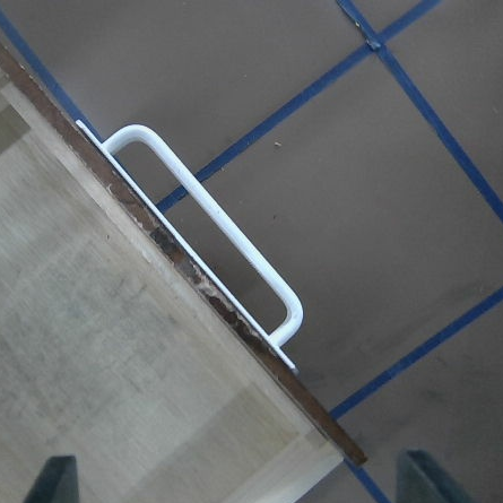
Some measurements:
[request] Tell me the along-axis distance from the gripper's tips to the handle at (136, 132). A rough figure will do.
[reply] Approx. 17 cm.
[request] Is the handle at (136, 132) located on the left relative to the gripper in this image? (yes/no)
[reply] Yes.
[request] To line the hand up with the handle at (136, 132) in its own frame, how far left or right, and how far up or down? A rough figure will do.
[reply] Left: 5 cm, up: 12 cm.
